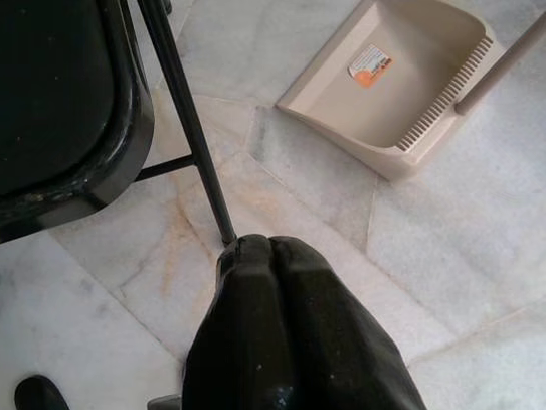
Query: Tell me the width of the small orange scrap at (370, 64) in the real world. (in cm) Roughly is fine.
Result: Around 4 centimeters.
Query: How long is the small orange scrap at (370, 64) please, in cm? Roughly is fine.
Result: Around 6 centimeters.
